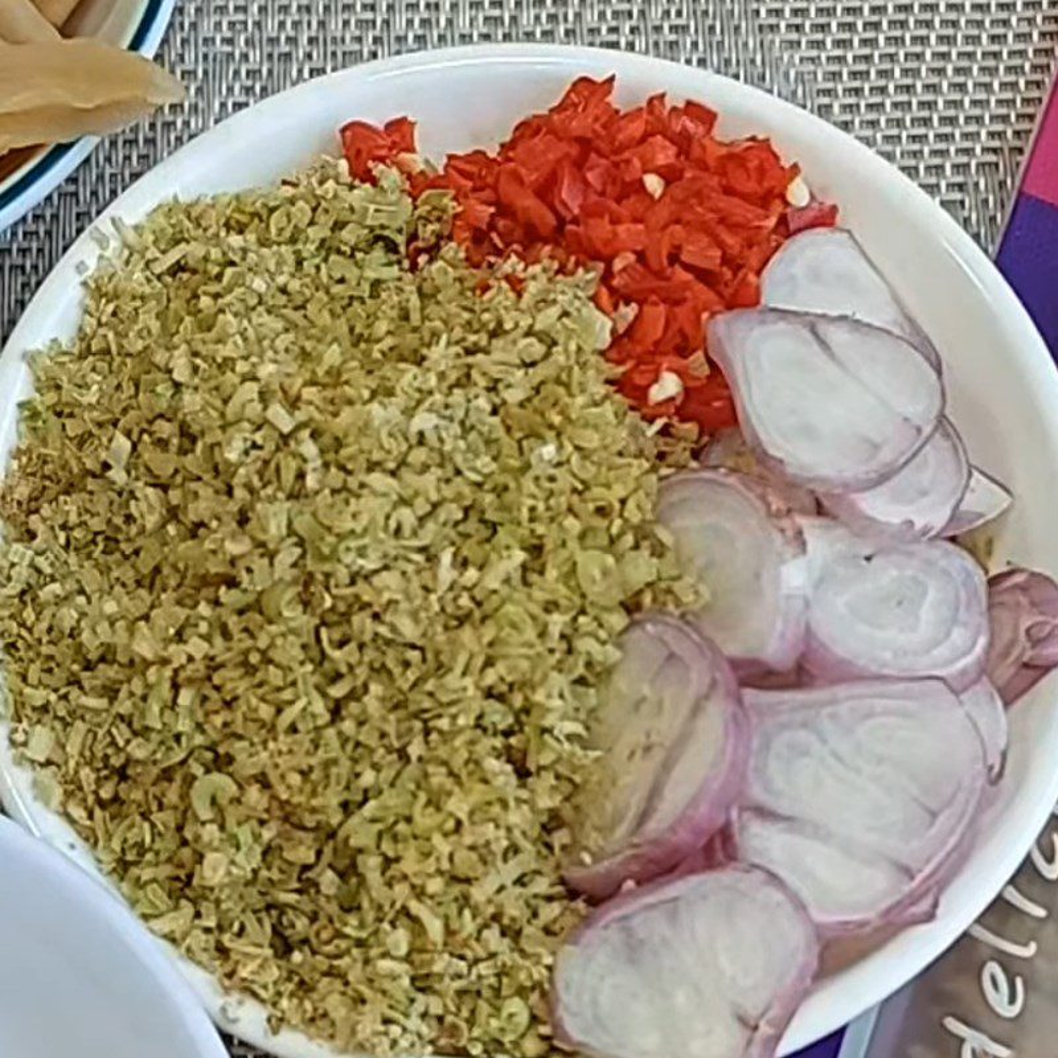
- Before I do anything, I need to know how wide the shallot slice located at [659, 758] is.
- 2.1 cm
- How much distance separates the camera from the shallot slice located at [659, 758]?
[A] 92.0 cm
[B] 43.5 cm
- B
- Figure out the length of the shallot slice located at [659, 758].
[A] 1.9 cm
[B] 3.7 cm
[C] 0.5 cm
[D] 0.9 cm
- B
